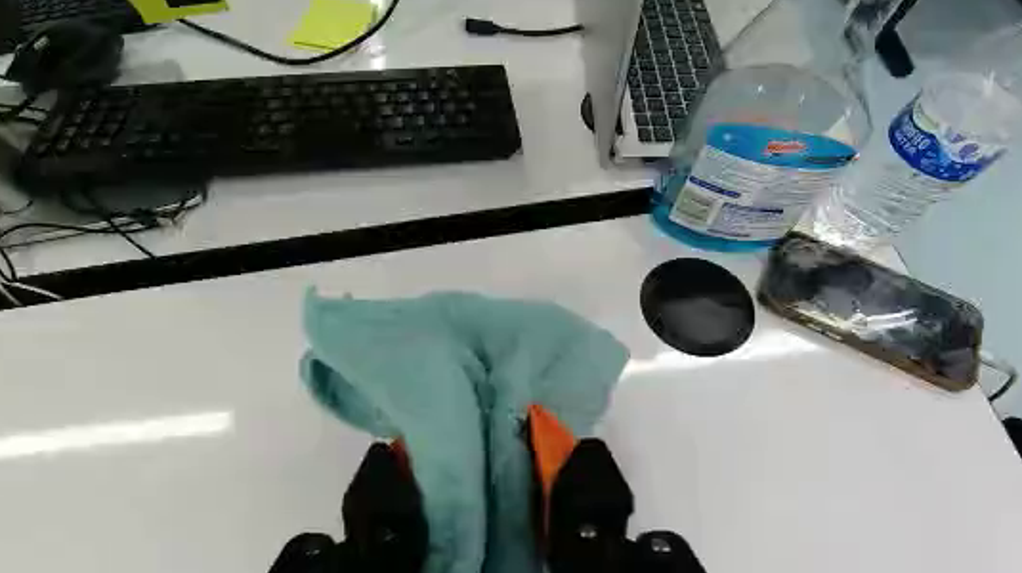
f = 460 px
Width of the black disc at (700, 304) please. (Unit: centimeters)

9.1 cm or so.

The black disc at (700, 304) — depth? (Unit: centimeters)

Depth: 36.9 cm.

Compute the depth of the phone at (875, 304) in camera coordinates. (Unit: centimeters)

Around 35.6 cm.

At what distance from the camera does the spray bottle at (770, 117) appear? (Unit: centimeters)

Approximately 28.2 cm.

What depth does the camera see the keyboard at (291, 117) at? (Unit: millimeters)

That's 415 mm.

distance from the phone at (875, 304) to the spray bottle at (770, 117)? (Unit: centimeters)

About 18.7 cm, straight-line.

